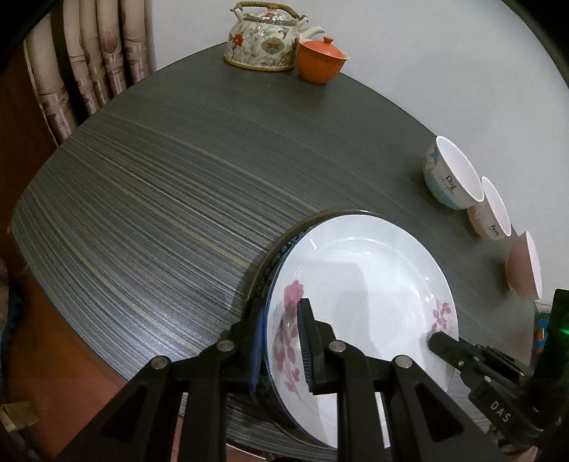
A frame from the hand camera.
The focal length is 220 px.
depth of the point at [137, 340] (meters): 0.10
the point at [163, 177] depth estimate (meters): 0.14
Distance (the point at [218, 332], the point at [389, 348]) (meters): 0.14
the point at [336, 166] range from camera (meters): 0.20
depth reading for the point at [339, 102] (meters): 0.26
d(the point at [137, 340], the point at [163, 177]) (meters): 0.12
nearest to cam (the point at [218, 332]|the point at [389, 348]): point at [218, 332]
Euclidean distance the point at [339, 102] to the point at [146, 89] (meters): 0.26
